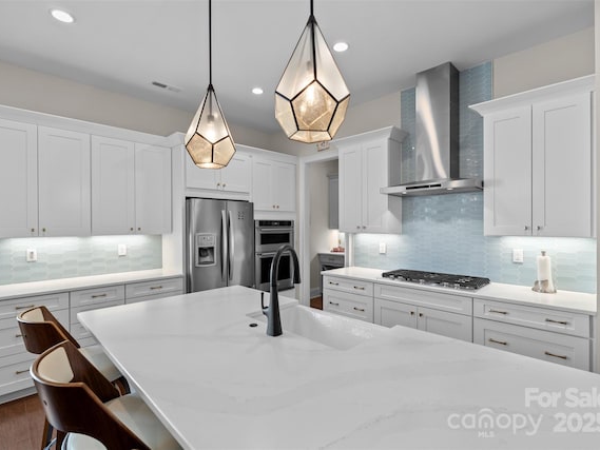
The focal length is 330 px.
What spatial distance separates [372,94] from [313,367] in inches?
132

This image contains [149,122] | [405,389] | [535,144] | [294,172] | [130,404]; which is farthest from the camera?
[294,172]

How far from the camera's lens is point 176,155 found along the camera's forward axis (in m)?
3.68

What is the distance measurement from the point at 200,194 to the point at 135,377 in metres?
2.79

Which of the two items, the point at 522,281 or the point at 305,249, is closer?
the point at 522,281

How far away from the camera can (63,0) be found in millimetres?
2152

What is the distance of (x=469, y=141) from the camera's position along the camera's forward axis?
315cm

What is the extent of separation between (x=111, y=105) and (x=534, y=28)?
156 inches

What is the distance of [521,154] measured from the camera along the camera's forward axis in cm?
262

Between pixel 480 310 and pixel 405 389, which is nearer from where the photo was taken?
pixel 405 389

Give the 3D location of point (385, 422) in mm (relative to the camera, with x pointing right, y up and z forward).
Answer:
(227, -526, 891)

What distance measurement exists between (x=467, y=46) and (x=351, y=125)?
5.27ft

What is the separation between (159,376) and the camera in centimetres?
116

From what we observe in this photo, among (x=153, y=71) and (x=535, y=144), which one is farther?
(x=153, y=71)

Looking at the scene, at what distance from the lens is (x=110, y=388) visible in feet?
4.80

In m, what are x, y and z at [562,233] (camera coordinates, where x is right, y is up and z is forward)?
(1.88, -0.06, 2.41)

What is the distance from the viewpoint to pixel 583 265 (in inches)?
101

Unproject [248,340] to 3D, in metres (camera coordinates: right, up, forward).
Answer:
(-0.23, -0.52, 1.50)

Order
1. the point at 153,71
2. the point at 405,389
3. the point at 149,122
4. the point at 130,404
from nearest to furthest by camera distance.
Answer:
the point at 405,389 < the point at 130,404 < the point at 153,71 < the point at 149,122

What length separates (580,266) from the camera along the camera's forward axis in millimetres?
2567

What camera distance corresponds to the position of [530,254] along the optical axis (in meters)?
2.82

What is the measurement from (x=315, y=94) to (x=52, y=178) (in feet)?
9.41

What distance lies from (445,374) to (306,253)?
12.1ft
